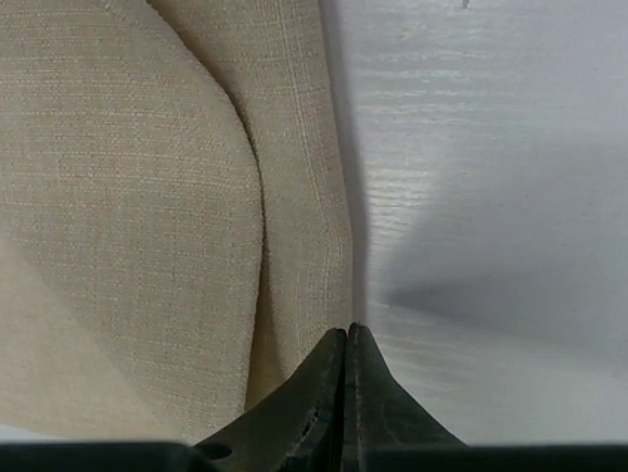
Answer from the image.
| the spot at pixel (109, 136) depth from viewpoint | 17.4cm |
| closest between the spot at pixel (215, 225) and the spot at pixel (54, 413) | the spot at pixel (215, 225) |
| depth of the spot at pixel (157, 116) | 16.5cm |
| Distance (the spot at pixel (54, 413), the spot at pixel (360, 264)) | 15.9cm |
| depth offset the spot at pixel (21, 331) relative to the spot at pixel (360, 264) | 7.1cm |
| the spot at pixel (539, 352) camera distance | 14.9cm |
| distance from the spot at pixel (539, 352) to the spot at pixel (21, 331) | 18.9cm |
